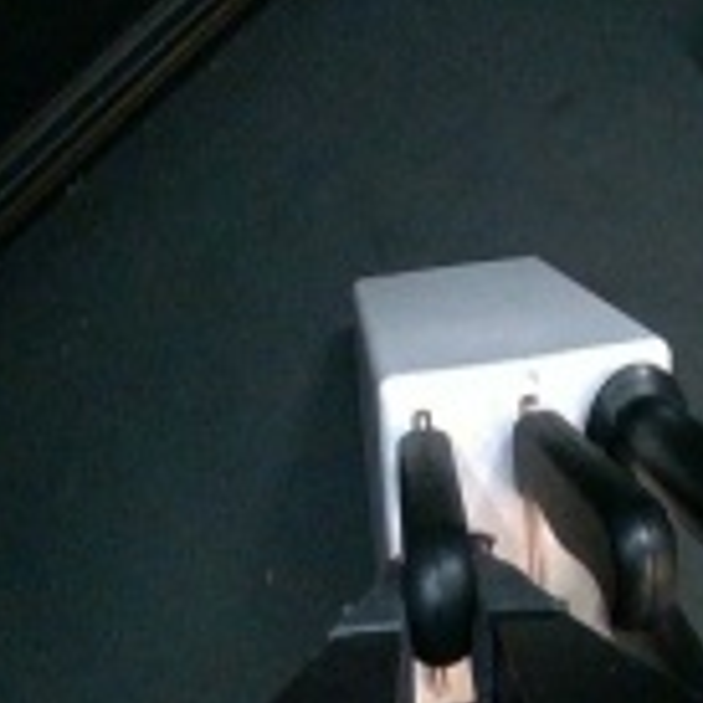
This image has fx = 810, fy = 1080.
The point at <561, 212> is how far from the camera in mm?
340 mm
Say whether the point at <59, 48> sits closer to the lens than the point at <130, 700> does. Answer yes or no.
no
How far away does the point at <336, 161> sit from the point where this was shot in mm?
352 mm
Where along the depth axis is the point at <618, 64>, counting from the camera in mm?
358 mm
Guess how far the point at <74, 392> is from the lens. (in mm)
330 mm
